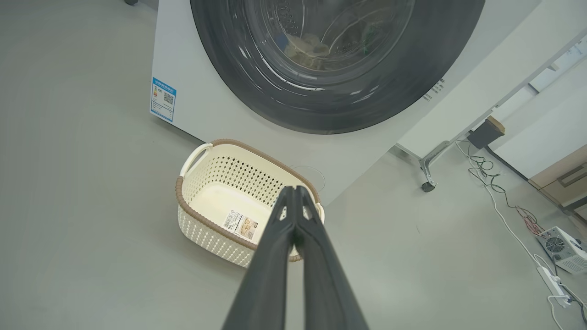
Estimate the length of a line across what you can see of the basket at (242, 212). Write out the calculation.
True span ~ 24.0 cm
Opposite edges: (219, 256), (272, 158)
Span in the image = sqrt((272 - 219)**2 + (256 - 158)**2) = 111 px
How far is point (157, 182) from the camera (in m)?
0.517
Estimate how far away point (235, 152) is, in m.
0.532
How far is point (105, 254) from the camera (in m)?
0.383
